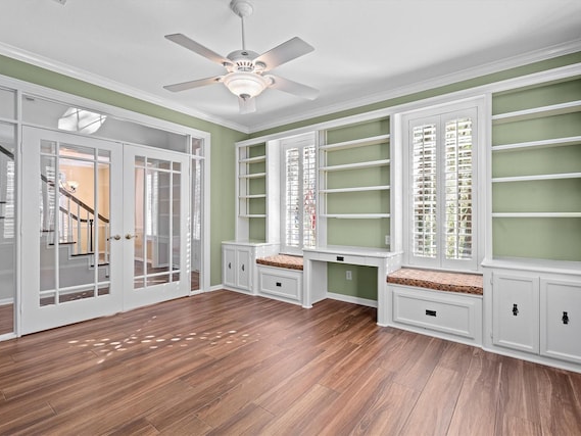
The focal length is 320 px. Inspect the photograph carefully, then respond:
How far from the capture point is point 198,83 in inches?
99.8

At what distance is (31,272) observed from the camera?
3.19m

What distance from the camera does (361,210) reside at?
4.33 m

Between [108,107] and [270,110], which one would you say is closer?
[108,107]

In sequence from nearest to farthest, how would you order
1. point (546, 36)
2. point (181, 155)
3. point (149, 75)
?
point (546, 36) < point (149, 75) < point (181, 155)

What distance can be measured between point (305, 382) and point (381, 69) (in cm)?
318

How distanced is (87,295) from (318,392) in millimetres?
2929

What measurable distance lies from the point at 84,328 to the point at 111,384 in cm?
142

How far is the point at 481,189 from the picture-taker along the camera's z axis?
3.41 metres

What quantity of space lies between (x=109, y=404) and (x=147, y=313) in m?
1.93

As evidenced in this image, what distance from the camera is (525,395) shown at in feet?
7.17

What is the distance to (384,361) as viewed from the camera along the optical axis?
2.67 meters

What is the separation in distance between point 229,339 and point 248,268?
179cm

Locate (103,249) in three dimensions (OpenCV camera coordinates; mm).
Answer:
(-2256, 383, 3796)

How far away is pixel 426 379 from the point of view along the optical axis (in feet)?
7.84

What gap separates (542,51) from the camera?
3037 mm

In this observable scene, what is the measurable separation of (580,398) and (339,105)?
12.7ft

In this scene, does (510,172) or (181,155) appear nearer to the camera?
(510,172)

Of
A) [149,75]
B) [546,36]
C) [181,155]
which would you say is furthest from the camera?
[181,155]

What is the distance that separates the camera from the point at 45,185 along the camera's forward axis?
330cm

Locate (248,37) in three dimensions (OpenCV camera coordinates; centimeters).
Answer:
(-37, -160, 280)

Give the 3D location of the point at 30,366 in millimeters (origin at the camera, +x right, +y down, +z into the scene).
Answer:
(-2110, 1200, 2541)

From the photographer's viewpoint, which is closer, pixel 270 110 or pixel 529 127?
pixel 529 127
